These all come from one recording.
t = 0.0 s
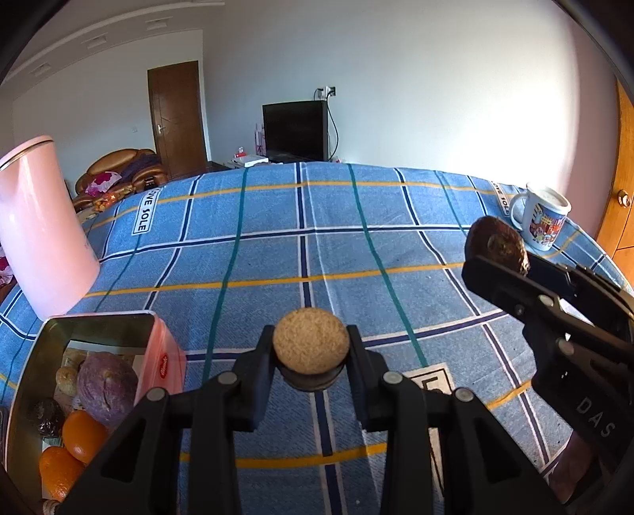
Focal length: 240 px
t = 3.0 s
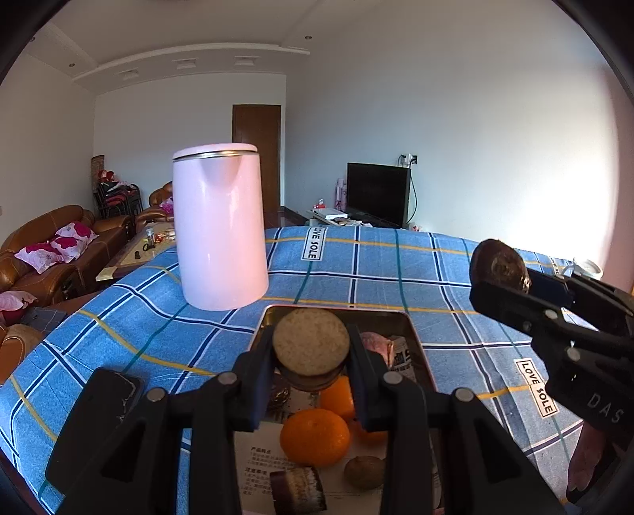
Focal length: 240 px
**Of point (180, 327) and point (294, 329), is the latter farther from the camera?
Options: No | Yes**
No

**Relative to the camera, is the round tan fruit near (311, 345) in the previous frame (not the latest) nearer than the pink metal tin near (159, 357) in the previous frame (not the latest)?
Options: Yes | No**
Yes

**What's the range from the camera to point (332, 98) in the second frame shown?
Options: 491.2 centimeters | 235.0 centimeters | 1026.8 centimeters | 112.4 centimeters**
235.0 centimeters

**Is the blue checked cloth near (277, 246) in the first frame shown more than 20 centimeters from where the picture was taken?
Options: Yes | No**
Yes

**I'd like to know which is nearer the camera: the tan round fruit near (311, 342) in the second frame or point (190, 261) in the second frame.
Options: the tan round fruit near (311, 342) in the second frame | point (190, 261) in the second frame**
the tan round fruit near (311, 342) in the second frame

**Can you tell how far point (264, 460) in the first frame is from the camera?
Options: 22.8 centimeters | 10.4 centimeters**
10.4 centimeters

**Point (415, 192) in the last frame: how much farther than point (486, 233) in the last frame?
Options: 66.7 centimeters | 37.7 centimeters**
37.7 centimeters

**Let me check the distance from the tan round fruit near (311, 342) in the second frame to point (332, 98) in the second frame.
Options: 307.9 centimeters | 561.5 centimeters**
307.9 centimeters

